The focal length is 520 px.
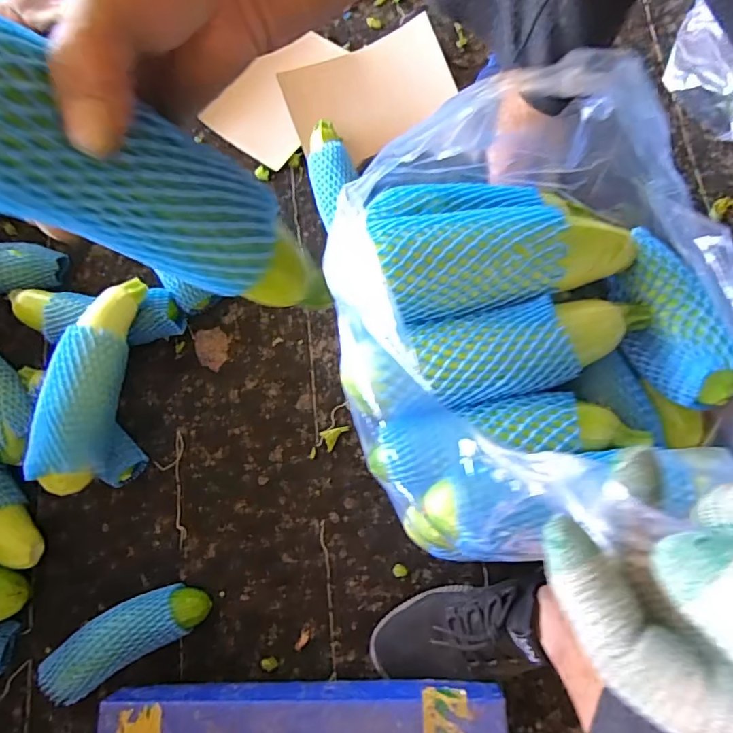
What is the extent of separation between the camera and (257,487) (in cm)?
64.4

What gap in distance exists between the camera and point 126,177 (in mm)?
240

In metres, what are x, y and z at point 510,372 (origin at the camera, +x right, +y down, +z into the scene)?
(0.115, 0.005, 0.411)

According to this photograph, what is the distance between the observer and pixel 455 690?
1.714 ft

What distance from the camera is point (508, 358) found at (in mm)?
409

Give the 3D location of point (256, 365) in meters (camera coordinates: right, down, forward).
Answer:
(-0.146, -0.001, 0.682)

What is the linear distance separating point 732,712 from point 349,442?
1.710 feet

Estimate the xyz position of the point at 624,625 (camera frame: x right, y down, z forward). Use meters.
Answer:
(0.084, 0.084, 0.167)

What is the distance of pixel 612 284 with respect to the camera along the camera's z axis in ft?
1.545

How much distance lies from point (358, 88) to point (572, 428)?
0.581m

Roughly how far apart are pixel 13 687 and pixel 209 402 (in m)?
0.390

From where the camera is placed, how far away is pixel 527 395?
0.426 m

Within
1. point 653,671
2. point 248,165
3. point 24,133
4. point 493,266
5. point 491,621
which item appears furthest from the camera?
point 248,165

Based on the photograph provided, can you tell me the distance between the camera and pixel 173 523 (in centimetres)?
63.5

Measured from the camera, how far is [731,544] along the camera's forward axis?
0.142 meters

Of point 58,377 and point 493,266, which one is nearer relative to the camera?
point 493,266

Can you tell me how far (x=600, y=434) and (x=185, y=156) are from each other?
351 millimetres

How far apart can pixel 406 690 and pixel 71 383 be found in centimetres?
47.5

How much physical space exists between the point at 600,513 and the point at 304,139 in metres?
0.693

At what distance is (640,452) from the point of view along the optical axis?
190 millimetres

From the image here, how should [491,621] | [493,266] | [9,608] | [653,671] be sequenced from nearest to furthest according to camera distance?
[653,671] → [493,266] → [491,621] → [9,608]

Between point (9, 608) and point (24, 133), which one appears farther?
point (9, 608)
